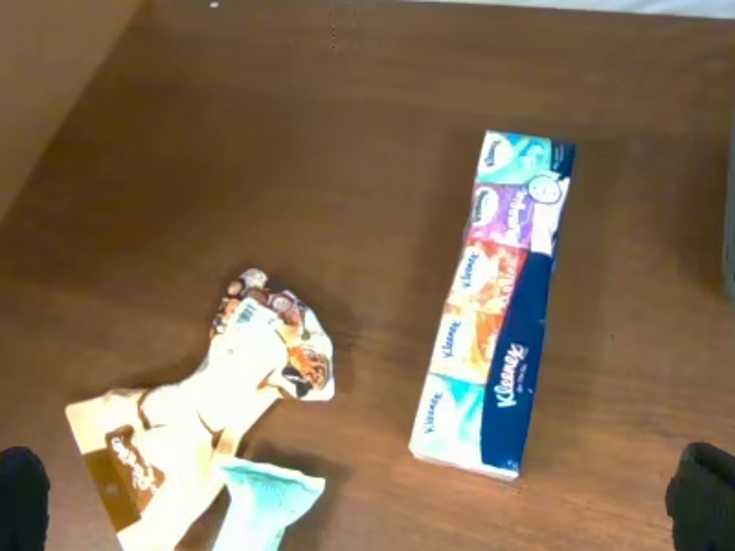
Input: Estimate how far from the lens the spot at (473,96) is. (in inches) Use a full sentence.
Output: Measured from the camera, the spot at (473,96) is 23.3 inches away.
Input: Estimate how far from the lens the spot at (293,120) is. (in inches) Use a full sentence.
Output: Measured from the camera, the spot at (293,120) is 24.7 inches away.
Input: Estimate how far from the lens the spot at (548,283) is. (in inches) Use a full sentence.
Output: Measured from the camera, the spot at (548,283) is 16.9 inches away.
